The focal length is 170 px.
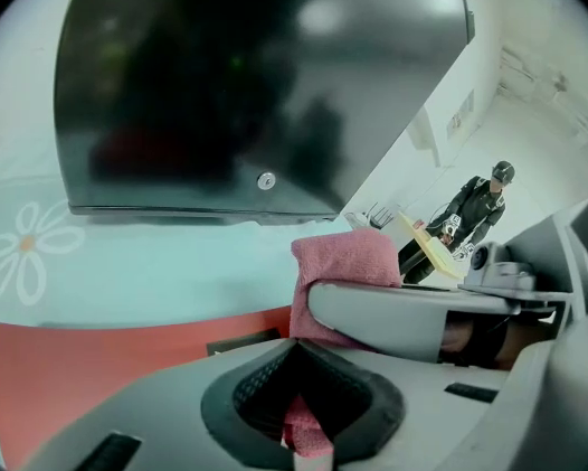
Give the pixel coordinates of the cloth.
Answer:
[304, 434]

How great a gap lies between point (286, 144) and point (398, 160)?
1.81m

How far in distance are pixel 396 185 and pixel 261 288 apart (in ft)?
7.00

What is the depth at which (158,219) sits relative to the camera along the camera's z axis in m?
0.17

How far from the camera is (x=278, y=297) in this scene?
0.17 metres

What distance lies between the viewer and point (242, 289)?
162 mm

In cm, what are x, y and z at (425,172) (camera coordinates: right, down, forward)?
(168.6, -85.3, 181.0)

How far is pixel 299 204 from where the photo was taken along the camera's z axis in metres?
0.24

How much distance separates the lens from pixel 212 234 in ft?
0.63

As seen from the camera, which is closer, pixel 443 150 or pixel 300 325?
pixel 300 325

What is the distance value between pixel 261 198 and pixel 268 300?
11.8 centimetres

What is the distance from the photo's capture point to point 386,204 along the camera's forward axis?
2.00 meters

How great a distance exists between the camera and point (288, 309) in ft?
0.43

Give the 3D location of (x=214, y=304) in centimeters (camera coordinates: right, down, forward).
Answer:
(-7.3, 6.2, 13.8)

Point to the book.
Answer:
(108, 358)

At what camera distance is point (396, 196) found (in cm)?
197.0

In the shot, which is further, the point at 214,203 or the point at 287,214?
the point at 287,214

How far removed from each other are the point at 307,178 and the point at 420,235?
49.03 inches

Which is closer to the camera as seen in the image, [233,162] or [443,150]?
[233,162]
